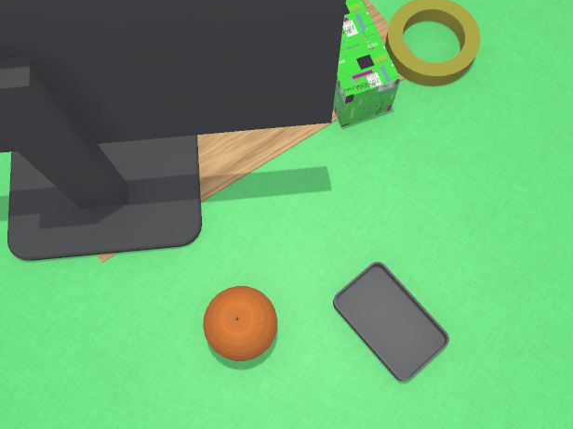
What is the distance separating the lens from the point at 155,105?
54.1 cm

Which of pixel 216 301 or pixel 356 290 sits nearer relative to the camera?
pixel 216 301

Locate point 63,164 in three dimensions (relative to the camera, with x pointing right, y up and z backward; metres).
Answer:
(-0.212, 0.047, -0.580)

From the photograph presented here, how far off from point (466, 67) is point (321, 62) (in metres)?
0.306

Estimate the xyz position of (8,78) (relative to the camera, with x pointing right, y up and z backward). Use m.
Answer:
(-0.202, 0.099, -0.445)

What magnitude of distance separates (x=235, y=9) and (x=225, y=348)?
0.330 m

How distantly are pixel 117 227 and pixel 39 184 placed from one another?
0.359 ft

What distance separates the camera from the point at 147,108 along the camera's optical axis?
54.4cm

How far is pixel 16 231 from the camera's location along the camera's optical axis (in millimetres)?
693

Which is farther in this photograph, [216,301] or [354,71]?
[354,71]

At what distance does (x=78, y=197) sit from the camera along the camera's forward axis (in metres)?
0.666

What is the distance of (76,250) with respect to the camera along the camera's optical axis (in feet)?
2.246

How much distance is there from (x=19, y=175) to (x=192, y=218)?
0.694 ft

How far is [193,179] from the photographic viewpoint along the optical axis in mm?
708

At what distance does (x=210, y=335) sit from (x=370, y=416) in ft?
0.621

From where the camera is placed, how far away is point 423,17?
0.770 meters

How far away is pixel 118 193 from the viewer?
26.23 inches

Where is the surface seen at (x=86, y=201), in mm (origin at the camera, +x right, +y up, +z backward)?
(-223, 14, -682)

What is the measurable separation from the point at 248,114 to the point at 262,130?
16.2 centimetres

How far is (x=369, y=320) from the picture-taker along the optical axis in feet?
2.178
